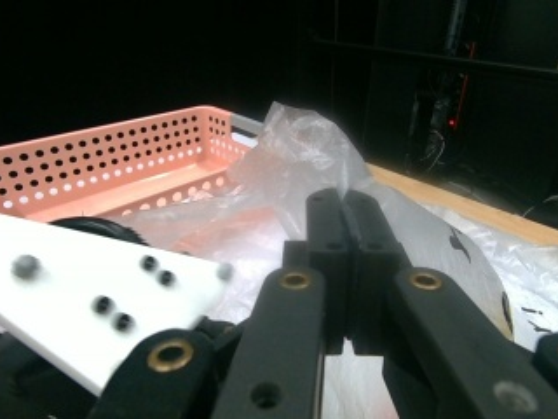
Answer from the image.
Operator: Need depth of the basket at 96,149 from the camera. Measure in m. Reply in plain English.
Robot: The camera is separated from the basket at 96,149 by 0.48 metres.
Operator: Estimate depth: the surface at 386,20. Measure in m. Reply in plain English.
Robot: The surface at 386,20 is at a depth of 1.35 metres.
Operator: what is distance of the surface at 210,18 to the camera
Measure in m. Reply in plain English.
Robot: In camera coordinates, the surface at 210,18 has a depth of 1.31 metres.
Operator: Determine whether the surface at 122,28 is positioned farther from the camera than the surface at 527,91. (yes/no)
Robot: no
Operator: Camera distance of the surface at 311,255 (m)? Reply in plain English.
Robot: From the look of it, the surface at 311,255 is 0.08 metres from the camera.
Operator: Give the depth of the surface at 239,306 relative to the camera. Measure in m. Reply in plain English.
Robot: The camera sees the surface at 239,306 at a depth of 0.31 metres.
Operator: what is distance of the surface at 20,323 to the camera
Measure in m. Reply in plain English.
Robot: The depth at the surface at 20,323 is 0.10 metres.
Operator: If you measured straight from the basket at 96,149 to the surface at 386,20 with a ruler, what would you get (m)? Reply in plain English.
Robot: The segment joining the basket at 96,149 and the surface at 386,20 has a length of 1.22 metres.
